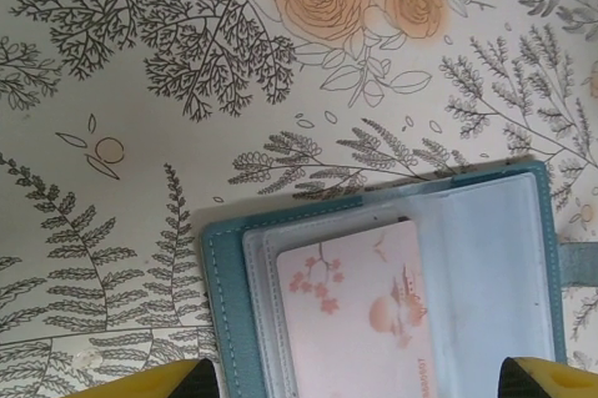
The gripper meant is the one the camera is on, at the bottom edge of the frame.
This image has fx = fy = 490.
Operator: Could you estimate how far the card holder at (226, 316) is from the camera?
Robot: 146 millimetres
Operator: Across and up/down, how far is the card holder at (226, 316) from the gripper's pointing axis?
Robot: 39 millimetres left; 23 millimetres down
